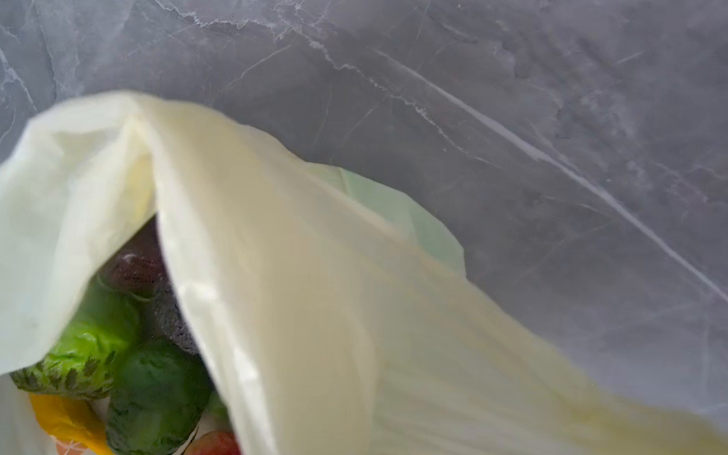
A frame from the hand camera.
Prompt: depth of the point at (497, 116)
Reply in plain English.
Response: The depth is 0.238 meters.

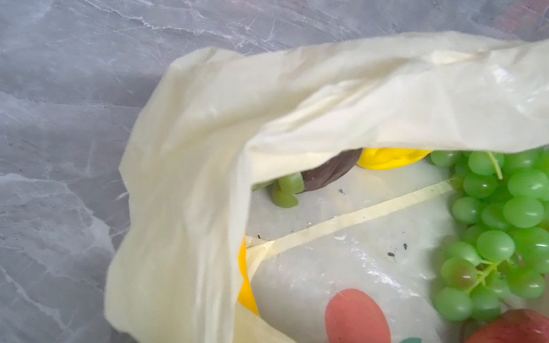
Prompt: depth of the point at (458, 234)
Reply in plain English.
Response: The depth is 0.238 meters.

